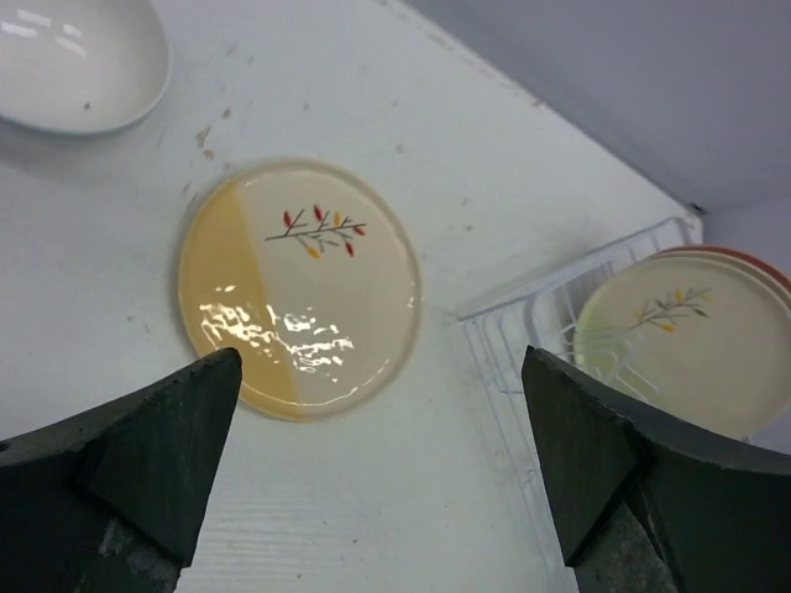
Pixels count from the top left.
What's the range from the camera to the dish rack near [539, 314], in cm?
55.0
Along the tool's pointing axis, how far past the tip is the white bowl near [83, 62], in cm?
24.8
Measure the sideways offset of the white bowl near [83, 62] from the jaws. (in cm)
20.2 to the left
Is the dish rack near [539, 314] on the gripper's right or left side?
right
